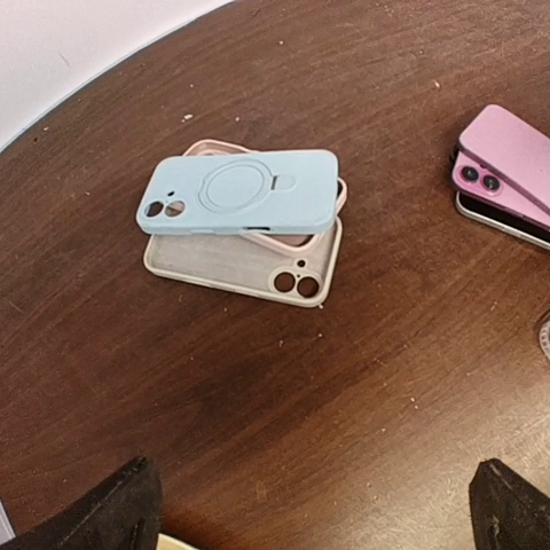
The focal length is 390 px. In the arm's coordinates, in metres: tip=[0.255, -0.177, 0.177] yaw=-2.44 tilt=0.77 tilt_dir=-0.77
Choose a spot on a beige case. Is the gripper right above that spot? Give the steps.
Beige case: at (227, 262)
Spot straight below the gripper: (339, 445)
Offset right in the picture ~ -0.084 m
Offset up in the picture ~ 0.133 m
Picture right, in the arm's axes = (cos(yaw), sin(yaw)) = (cos(-2.44), sin(-2.44)) = (-0.764, -0.645)
Picture up, in the arm's axes = (-sin(yaw), cos(yaw)) = (0.645, -0.764)
Move = offset right * picture right + offset up * picture up = -0.084 * (-0.764, -0.645) + 0.133 * (0.645, -0.764) = (0.150, -0.047) m
Goal = tip + move = (0.255, -0.177) + (0.150, -0.047) = (0.405, -0.224) m
Length of the move = sqrt(0.150**2 + (-0.047)**2) = 0.157 m
Lined up (within 0.02 m)? 0.157 >= 0.02, so no
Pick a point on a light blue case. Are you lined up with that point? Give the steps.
Light blue case: at (277, 194)
Spot straight below the gripper: (339, 445)
Offset right in the picture ~ -0.039 m
Offset up in the picture ~ 0.169 m
Picture right, in the arm's axes = (cos(yaw), sin(yaw)) = (cos(-2.44), sin(-2.44)) = (-0.764, -0.645)
Picture up, in the arm's axes = (-sin(yaw), cos(yaw)) = (0.645, -0.764)
Move = offset right * picture right + offset up * picture up = -0.039 * (-0.764, -0.645) + 0.169 * (0.645, -0.764) = (0.139, -0.104) m
Goal = tip + move = (0.255, -0.177) + (0.139, -0.104) = (0.394, -0.281) m
Length of the move = sqrt(0.139**2 + (-0.104)**2) = 0.174 m
Lined up (within 0.02 m)? 0.174 >= 0.02, so no
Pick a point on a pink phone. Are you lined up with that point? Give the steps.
Pink phone: at (523, 157)
Spot straight below the gripper: (339, 445)
Offset right in the picture ~ 0.154 m
Offset up in the picture ~ 0.206 m
Picture right, in the arm's axes = (cos(yaw), sin(yaw)) = (cos(-2.44), sin(-2.44)) = (-0.764, -0.645)
Picture up, in the arm's axes = (-sin(yaw), cos(yaw)) = (0.645, -0.764)
Move = offset right * picture right + offset up * picture up = 0.154 * (-0.764, -0.645) + 0.206 * (0.645, -0.764) = (0.015, -0.257) m
Goal = tip + move = (0.255, -0.177) + (0.015, -0.257) = (0.270, -0.434) m
Length of the move = sqrt(0.015**2 + (-0.257)**2) = 0.257 m
Lined up (within 0.02 m)? 0.257 >= 0.02, so no
